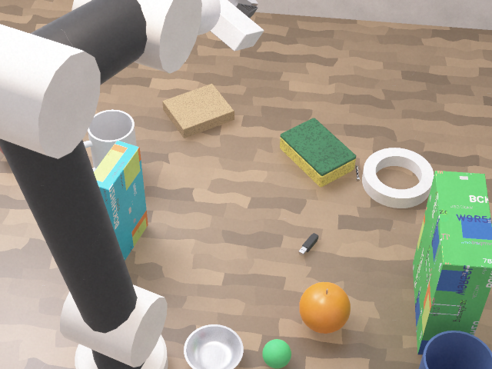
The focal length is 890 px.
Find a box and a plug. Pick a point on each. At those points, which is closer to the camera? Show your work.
Box: at (453, 257), depth ~ 110.3 cm
Plug: at (308, 244), depth ~ 136.6 cm
Depths: 110.3 < 136.6
Closer to the camera: box
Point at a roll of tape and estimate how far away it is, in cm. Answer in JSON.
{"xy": [397, 194], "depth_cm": 142.1}
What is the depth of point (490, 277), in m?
1.106
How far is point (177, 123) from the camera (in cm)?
154.0
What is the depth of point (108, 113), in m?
1.427
